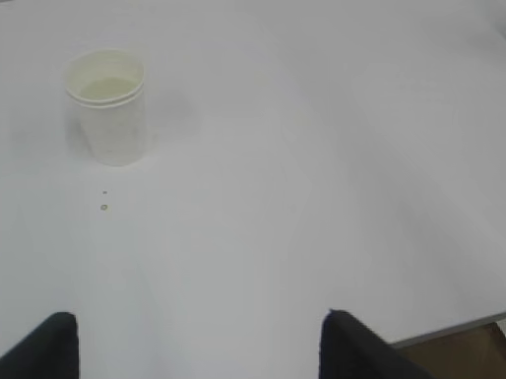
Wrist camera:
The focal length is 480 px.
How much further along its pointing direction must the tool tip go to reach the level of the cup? roughly 15 inches
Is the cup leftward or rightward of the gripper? left
